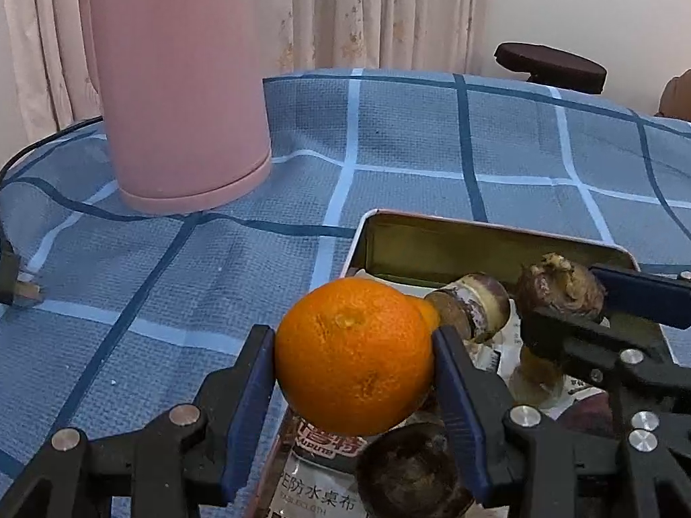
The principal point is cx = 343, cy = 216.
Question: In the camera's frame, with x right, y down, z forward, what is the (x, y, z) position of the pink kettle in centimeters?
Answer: (-11.6, -12.7, 22.4)

